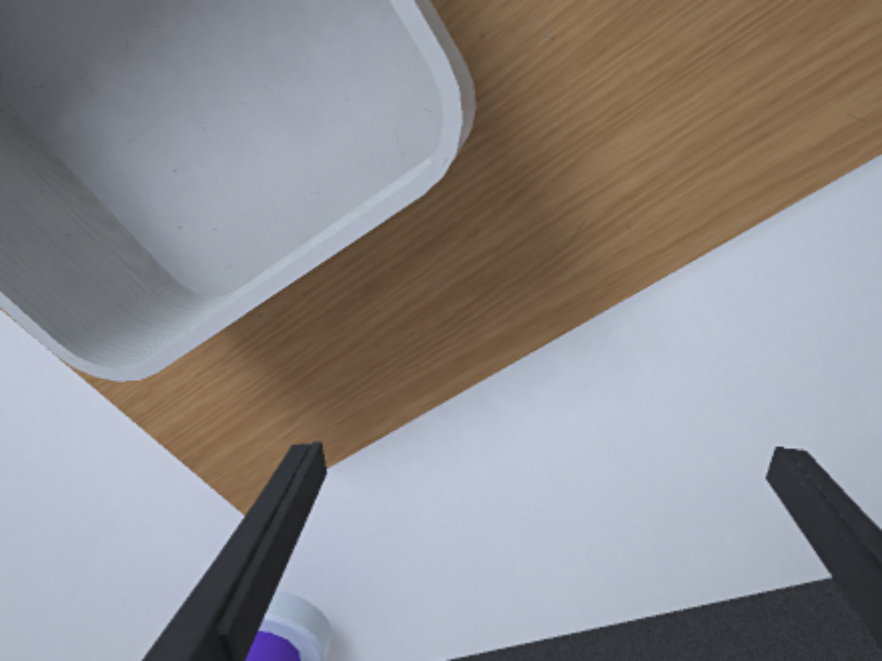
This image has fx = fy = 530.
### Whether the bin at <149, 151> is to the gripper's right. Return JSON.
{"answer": false}

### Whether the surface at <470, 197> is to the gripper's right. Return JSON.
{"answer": false}

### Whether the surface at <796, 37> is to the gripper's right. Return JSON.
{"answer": true}

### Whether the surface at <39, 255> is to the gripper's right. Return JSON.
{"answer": false}

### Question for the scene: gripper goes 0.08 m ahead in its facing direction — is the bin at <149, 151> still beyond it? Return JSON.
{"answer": true}

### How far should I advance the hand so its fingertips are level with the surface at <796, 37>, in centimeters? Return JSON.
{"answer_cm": 17.3}

